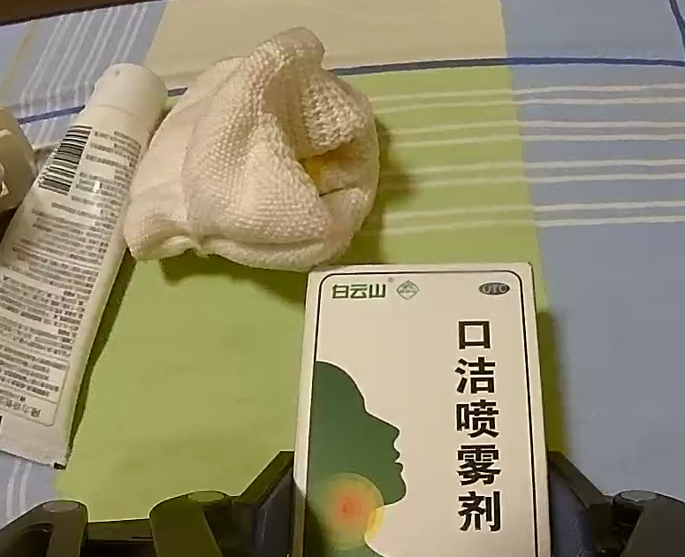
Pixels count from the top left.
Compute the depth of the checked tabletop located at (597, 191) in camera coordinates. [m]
0.203 m

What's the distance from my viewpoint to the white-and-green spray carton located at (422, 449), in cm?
12.3 cm

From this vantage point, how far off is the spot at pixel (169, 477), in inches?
7.0 in

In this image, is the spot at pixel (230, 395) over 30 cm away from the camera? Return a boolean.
false

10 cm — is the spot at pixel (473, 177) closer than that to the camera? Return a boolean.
false

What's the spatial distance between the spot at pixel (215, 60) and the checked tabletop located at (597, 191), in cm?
15.7 cm

